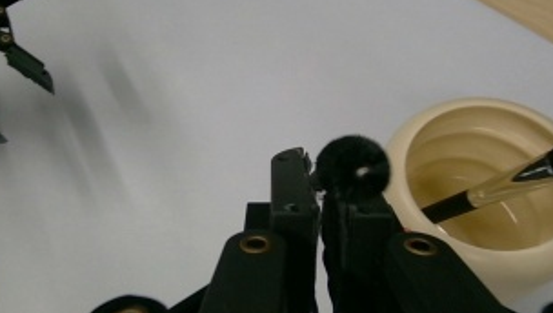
Input: Depth reading at pixel (510, 124)?
Output: 21.0 centimeters.
Input: Looking at this photo, what's the depth of pixel (542, 93)?
Output: 30.5 centimeters.
Input: Compare the depth of pixel (62, 255) and pixel (160, 4). Which is farther?
Output: Pixel (160, 4).
Input: Could you estimate how far pixel (46, 212) is from the camera?
Output: 35.3 centimeters.
